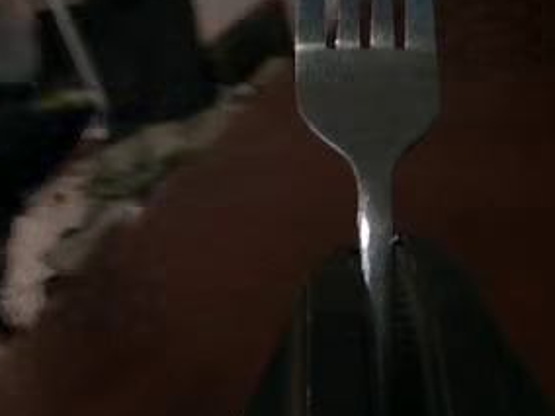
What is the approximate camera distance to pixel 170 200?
1.580 ft

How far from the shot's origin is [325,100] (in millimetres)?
127

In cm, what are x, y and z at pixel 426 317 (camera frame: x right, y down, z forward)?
(1.6, 1.2, 8.5)

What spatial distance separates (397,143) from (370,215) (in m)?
0.012

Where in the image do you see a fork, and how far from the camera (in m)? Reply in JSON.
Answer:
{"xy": [368, 67], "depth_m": 0.126}

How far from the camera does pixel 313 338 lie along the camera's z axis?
88 millimetres

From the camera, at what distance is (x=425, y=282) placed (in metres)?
0.092

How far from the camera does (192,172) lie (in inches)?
19.71

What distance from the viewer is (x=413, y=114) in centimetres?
12.1

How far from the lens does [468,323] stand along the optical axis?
0.085 m

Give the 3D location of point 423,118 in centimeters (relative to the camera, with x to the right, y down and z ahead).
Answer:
(2.2, -1.4, 12.0)

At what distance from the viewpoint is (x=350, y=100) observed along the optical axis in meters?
0.125
